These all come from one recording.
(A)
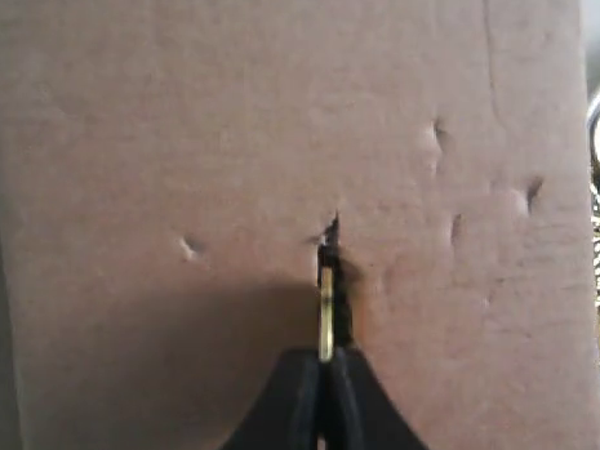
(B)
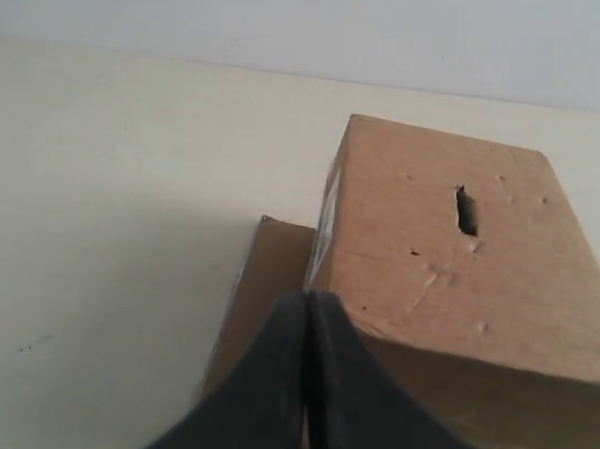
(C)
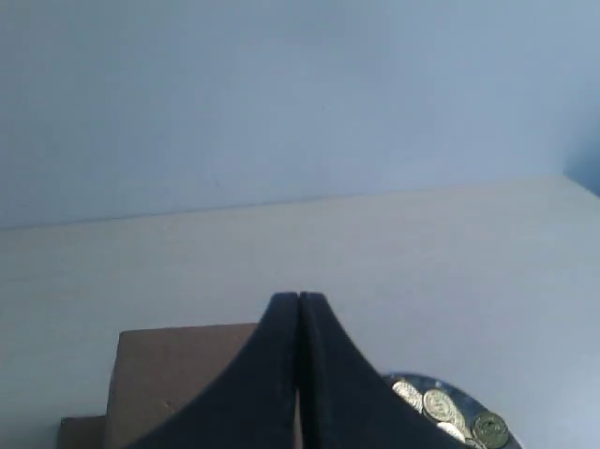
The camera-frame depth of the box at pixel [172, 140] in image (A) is 0.14 metres.
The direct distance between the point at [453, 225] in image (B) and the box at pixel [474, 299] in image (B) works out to 0.05 metres.
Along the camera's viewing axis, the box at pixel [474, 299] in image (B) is 0.24 metres out.
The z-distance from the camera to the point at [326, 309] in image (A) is 0.13 metres.
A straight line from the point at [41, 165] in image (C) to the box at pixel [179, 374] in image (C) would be 0.37 metres long.
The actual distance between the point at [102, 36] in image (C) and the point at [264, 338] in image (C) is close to 0.52 metres.
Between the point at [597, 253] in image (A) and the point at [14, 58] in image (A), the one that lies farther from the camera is the point at [597, 253] in image (A).
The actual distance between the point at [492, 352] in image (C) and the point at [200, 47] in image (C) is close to 0.52 metres.
